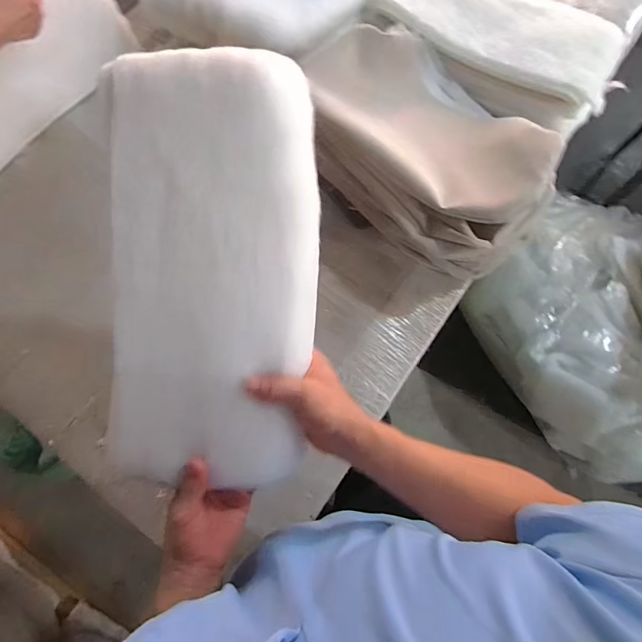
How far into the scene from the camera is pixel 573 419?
3.746 feet

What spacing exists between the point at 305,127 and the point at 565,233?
1.008 meters

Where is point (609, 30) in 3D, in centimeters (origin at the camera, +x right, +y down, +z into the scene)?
(52.6, -53.0, 76.8)

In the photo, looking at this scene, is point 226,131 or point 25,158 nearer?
point 226,131

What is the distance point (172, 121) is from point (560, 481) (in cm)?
147.2

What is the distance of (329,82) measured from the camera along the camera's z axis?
69.9cm

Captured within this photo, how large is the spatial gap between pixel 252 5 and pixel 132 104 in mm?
500

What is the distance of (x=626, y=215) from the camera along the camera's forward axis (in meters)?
1.231

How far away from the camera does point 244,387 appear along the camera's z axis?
0.431 m

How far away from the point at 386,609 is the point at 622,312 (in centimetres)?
118.2

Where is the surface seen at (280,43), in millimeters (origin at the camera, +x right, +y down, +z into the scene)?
(-73, -506, 766)

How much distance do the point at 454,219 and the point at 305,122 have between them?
1.080ft

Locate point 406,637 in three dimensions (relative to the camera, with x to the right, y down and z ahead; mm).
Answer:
(46, 171, 228)

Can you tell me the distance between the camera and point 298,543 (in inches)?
16.26

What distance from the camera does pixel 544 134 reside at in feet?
2.162

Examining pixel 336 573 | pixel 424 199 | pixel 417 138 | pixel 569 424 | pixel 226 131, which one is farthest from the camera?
pixel 569 424

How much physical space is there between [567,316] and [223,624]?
114.8 cm

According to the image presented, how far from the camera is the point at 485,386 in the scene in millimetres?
1345

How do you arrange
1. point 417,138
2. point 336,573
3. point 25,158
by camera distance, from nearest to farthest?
point 336,573, point 417,138, point 25,158

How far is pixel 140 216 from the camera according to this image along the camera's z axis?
0.421 m

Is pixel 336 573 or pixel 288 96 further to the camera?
pixel 288 96

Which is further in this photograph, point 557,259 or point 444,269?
point 557,259

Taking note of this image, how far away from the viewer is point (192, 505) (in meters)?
0.440
